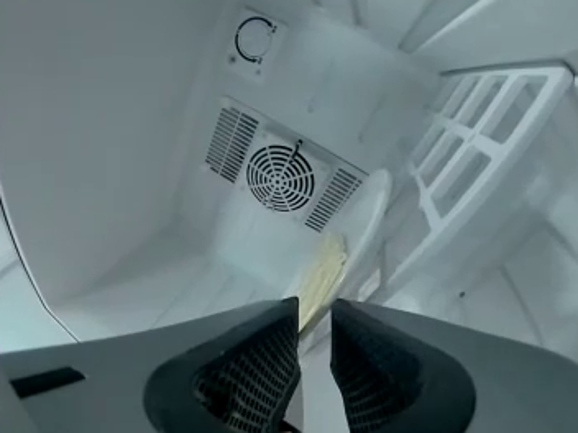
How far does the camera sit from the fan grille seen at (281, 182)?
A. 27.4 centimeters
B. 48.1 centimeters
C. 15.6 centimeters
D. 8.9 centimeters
A. 27.4 centimeters
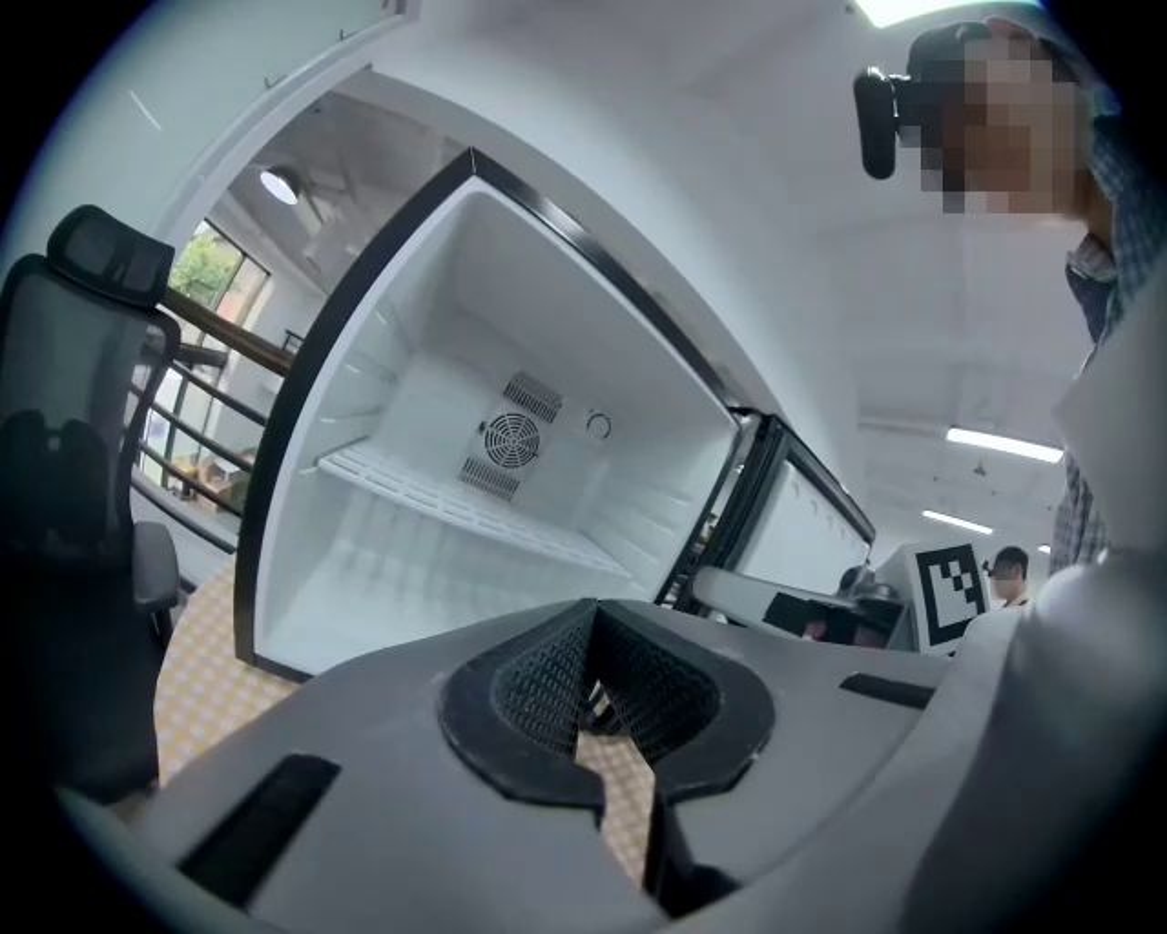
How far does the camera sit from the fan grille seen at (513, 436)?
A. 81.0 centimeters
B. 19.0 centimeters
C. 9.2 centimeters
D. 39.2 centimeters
D. 39.2 centimeters
